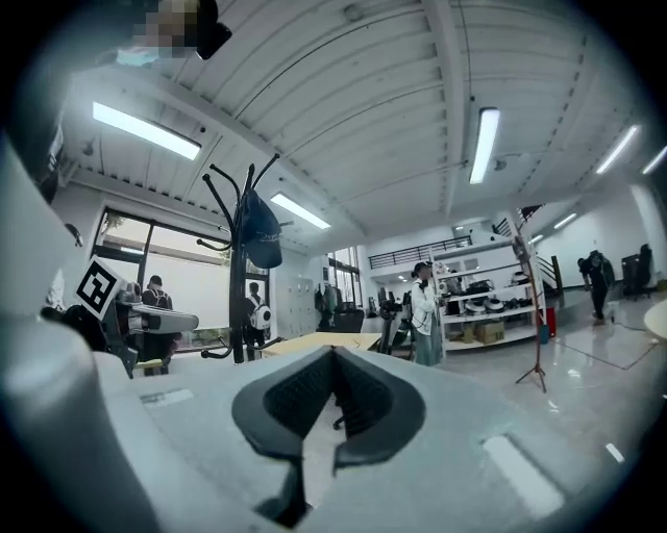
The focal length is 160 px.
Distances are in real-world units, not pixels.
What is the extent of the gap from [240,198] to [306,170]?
1.730 meters

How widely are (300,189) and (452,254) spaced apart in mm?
2934

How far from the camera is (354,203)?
2.697m

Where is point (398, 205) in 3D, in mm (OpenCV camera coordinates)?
(1230, -1250, 2790)

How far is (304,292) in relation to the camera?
383.7 centimetres

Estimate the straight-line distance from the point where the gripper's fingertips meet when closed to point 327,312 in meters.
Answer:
4.747

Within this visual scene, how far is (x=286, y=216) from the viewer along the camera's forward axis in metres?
2.951

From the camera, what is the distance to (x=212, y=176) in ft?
5.457

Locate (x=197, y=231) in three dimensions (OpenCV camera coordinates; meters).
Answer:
(-2.600, -0.737, 2.393)

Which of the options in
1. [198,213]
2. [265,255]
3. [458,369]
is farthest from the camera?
[198,213]

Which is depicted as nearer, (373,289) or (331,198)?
(331,198)

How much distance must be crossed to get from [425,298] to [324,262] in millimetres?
3620

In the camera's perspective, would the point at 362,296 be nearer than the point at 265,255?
No

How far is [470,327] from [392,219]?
264.0 cm

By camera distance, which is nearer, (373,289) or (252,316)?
(252,316)

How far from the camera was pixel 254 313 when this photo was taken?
262.7 cm

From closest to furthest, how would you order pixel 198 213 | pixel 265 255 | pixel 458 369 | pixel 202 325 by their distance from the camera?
pixel 265 255
pixel 458 369
pixel 198 213
pixel 202 325

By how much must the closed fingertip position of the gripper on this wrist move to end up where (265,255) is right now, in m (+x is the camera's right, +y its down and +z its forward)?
(-0.224, -0.102, 0.392)

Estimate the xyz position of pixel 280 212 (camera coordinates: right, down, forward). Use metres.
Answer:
(-1.025, -1.098, 2.820)

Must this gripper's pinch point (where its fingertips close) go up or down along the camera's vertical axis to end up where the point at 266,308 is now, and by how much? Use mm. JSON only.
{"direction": "down", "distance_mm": 659}

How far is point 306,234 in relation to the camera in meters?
3.852

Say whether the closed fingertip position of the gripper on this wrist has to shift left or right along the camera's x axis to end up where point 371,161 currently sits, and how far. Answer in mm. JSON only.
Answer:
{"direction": "right", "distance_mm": 489}

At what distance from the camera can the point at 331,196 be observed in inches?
96.97

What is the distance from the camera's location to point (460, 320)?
2228 millimetres

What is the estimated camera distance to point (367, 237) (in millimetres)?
3800

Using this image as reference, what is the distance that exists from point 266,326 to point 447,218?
4.257 m

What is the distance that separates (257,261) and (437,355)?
2555 millimetres
